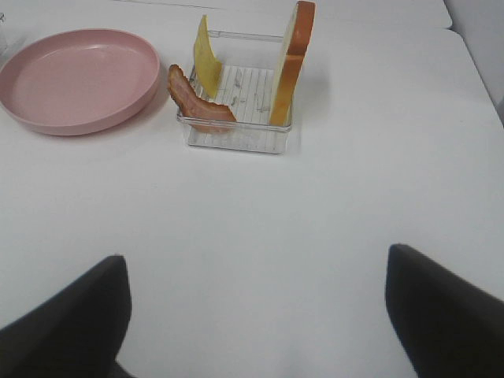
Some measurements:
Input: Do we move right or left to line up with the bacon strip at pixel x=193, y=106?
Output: left
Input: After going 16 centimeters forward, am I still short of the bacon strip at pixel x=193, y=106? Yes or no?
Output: yes
